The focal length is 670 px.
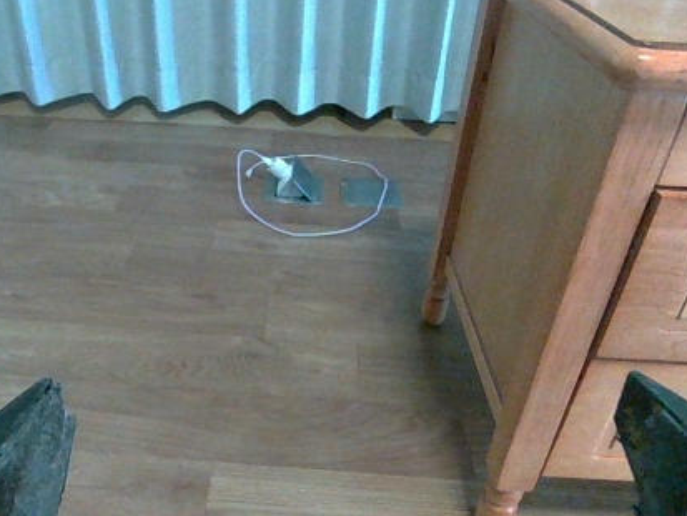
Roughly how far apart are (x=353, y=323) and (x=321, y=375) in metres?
0.129

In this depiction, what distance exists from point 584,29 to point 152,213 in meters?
0.924

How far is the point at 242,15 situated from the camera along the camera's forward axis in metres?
1.475

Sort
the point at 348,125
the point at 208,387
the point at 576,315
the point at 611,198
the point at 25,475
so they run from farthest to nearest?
the point at 348,125 → the point at 208,387 → the point at 576,315 → the point at 611,198 → the point at 25,475

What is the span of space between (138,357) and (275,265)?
306mm

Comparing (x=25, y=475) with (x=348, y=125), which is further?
(x=348, y=125)

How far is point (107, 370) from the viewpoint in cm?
86.6

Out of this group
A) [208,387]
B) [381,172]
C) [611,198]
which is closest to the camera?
[611,198]

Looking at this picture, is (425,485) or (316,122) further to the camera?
(316,122)

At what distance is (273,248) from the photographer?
1.164m

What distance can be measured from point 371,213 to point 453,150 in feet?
1.498

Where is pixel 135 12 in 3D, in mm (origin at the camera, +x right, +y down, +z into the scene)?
(-476, -563, 1485)

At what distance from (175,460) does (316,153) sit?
36.16 inches

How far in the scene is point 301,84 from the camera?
1.585 metres

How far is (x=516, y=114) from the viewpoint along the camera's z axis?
2.146 feet

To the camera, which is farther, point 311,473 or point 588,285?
point 311,473

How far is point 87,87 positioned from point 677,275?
1.453 metres

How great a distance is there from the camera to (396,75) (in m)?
1.644

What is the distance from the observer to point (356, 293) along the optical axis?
107.7 centimetres

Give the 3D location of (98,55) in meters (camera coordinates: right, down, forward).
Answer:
(-0.570, -0.472, 1.502)

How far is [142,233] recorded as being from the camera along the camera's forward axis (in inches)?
45.77

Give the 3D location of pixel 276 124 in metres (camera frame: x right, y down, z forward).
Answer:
(-0.169, -0.335, 1.664)

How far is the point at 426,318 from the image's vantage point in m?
1.019
